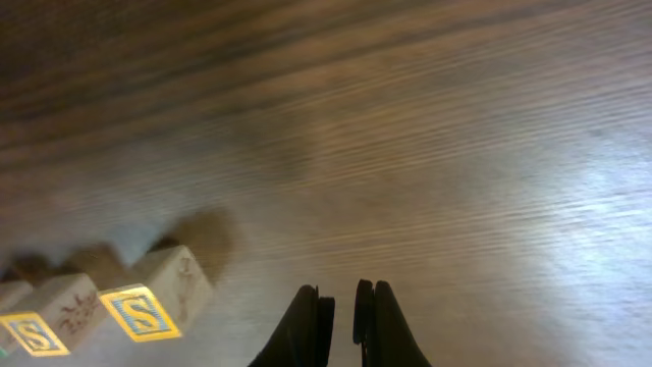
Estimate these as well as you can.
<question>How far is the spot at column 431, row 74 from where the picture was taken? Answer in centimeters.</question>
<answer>About 11.1 cm.</answer>
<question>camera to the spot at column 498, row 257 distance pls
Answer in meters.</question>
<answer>About 0.135 m.</answer>
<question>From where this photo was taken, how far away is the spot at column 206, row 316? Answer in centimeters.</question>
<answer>About 18.7 cm.</answer>
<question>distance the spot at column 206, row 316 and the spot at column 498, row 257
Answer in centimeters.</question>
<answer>About 15.5 cm.</answer>
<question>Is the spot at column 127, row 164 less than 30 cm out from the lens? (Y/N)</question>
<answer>Y.</answer>
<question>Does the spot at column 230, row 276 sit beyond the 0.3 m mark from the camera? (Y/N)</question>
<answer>N.</answer>
